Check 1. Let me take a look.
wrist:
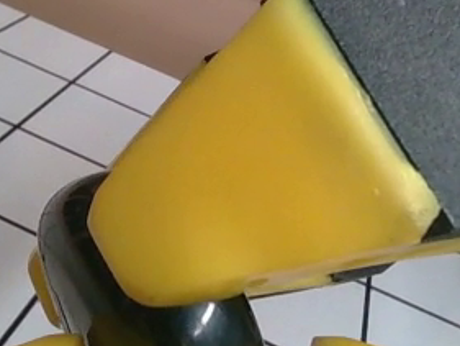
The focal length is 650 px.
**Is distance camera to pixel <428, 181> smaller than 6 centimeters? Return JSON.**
{"value": false}

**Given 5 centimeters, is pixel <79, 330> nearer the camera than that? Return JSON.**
{"value": false}

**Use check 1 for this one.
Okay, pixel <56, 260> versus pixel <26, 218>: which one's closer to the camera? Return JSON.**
{"value": "pixel <56, 260>"}

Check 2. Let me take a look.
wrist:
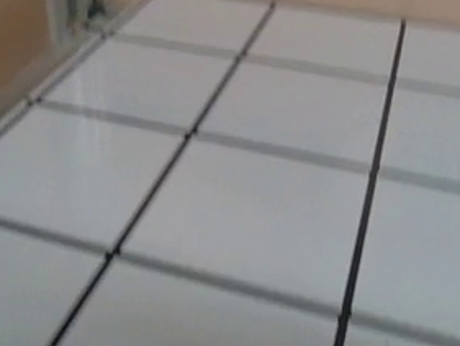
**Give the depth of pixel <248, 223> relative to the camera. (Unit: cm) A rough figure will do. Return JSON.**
{"value_cm": 30}

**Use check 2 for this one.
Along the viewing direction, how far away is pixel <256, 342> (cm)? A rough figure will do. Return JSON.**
{"value_cm": 25}

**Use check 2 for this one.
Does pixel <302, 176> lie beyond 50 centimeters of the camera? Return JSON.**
{"value": false}

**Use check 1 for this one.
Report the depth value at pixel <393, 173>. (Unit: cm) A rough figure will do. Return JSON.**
{"value_cm": 7}

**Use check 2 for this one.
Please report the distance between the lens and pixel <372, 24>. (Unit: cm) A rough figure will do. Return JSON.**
{"value_cm": 48}

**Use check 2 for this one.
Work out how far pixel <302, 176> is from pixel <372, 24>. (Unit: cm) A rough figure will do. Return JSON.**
{"value_cm": 20}

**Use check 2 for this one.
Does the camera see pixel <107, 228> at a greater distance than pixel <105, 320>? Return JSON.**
{"value": true}

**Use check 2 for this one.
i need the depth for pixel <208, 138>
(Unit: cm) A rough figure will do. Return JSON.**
{"value_cm": 36}

